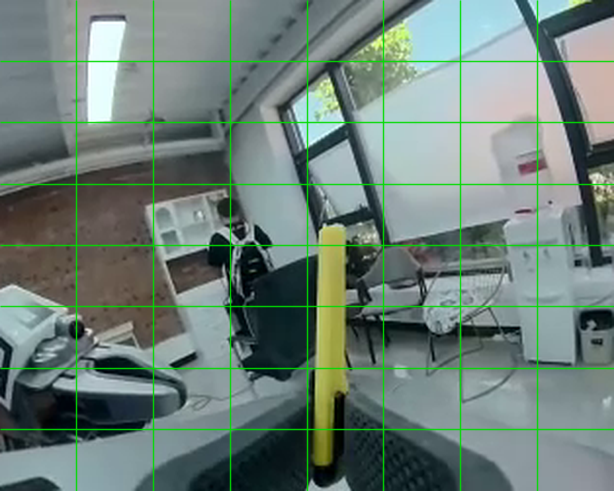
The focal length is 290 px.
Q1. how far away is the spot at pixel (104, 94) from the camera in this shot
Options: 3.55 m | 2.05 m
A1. 2.05 m

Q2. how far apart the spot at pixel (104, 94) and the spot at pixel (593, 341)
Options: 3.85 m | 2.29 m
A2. 3.85 m

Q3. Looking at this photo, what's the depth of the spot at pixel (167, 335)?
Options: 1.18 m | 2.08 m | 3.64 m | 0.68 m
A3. 3.64 m

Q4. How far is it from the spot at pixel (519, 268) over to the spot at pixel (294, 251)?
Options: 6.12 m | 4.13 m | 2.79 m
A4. 2.79 m

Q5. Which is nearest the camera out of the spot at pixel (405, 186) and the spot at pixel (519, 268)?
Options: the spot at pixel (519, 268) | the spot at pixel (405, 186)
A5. the spot at pixel (519, 268)

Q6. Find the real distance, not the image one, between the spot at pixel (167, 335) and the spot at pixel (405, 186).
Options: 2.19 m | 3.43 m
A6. 3.43 m

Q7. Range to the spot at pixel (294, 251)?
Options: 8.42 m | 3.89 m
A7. 3.89 m

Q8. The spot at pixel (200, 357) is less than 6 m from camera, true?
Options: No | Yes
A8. Yes

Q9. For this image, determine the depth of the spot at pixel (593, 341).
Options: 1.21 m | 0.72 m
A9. 1.21 m

